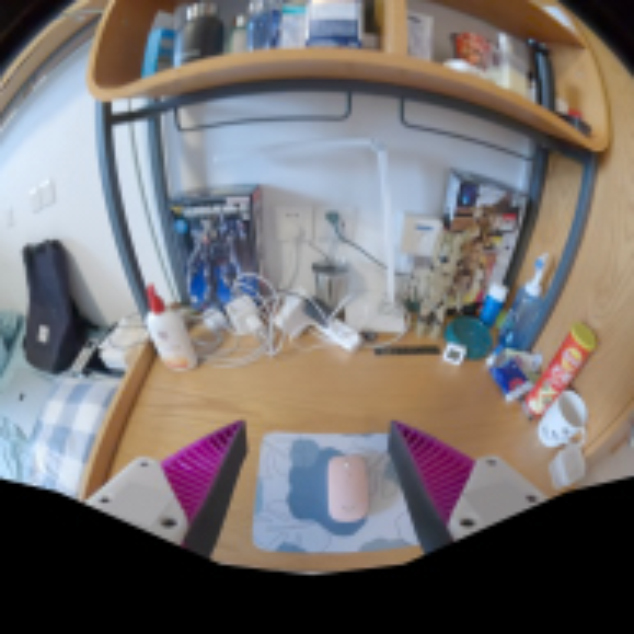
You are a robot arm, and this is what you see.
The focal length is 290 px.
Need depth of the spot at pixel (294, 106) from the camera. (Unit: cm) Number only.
47.0
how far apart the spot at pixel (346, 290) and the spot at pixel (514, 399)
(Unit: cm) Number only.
46.7
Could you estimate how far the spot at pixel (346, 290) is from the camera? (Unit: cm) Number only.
67.7
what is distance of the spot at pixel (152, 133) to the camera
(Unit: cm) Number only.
44.8
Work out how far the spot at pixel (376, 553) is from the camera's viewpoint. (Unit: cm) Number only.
29.9
